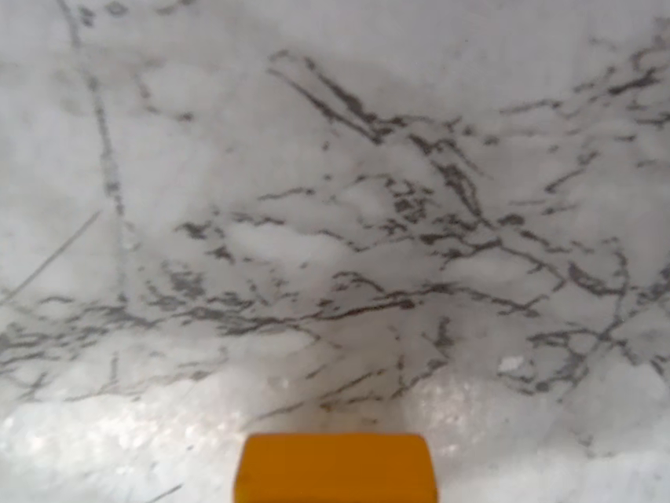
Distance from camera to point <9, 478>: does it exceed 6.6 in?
nope
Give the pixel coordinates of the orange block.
<335, 487>
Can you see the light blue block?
nope
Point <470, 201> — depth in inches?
around 3.6 in
